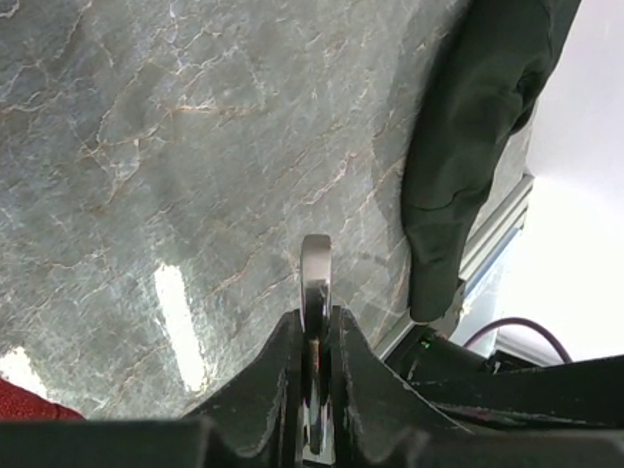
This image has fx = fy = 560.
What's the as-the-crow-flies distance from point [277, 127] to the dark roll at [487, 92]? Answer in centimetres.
approx 18.0 cm
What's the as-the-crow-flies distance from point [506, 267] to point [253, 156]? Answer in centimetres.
approx 57.1 cm
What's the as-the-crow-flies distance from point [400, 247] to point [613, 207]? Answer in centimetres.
approx 36.1 cm
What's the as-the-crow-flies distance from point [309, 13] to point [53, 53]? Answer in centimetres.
approx 11.8 cm
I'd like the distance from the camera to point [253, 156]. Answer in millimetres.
Estimated at 245 mm.
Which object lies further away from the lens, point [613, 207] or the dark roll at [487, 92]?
Point [613, 207] is further away.
